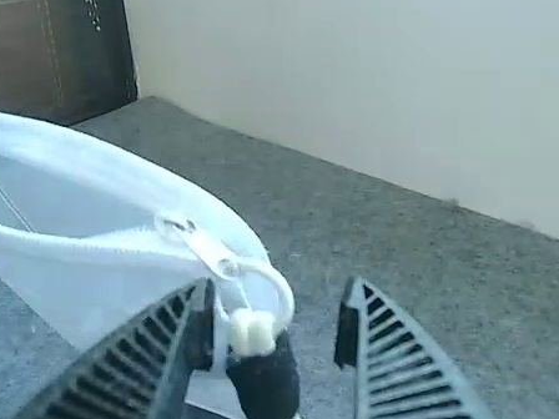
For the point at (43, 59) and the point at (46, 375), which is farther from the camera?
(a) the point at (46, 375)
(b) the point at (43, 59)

b

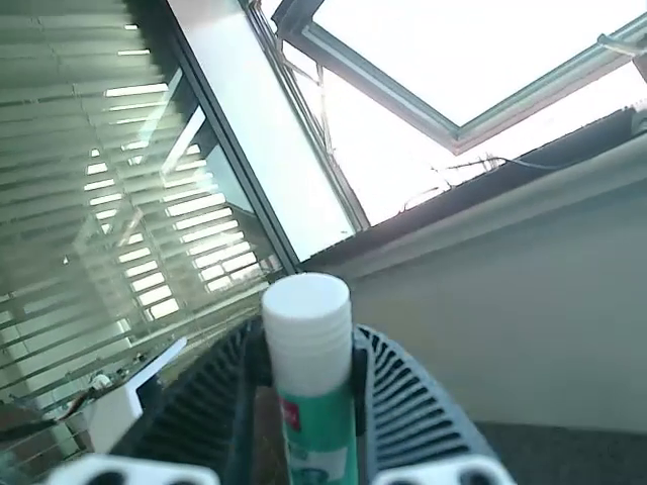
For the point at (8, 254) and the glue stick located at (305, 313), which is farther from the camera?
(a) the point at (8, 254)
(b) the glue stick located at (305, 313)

a

